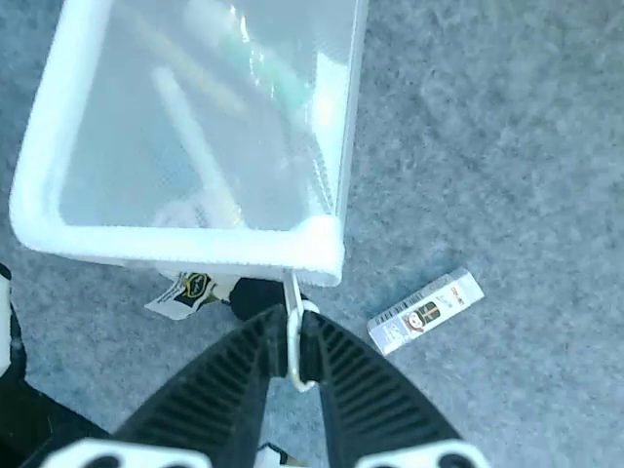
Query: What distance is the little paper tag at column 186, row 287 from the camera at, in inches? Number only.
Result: 9
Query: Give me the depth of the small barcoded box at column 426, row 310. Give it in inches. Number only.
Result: 9
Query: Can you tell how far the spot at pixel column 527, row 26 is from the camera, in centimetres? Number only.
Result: 22
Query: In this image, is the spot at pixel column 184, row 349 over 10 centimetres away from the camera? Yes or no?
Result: Yes
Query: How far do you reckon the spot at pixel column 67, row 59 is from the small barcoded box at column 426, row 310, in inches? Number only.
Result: 7
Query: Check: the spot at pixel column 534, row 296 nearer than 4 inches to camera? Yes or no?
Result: No
